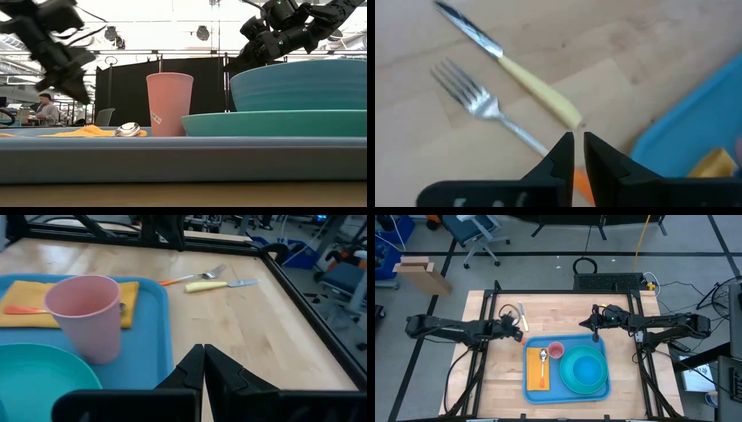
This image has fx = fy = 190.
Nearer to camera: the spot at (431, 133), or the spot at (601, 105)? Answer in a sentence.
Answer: The spot at (431, 133) is closest.
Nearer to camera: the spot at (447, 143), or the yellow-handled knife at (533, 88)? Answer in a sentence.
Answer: The spot at (447, 143) is closest.
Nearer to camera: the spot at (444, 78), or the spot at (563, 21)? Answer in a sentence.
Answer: The spot at (444, 78) is closest.
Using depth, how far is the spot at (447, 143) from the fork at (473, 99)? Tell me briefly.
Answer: Best guess: 44 mm.
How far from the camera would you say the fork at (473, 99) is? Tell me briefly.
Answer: Around 175 mm.
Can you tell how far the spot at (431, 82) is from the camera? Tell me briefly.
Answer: Around 174 mm.
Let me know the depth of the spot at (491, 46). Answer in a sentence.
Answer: I'd say 197 mm.
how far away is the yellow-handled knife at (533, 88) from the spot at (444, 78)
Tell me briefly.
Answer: Straight line: 85 mm.
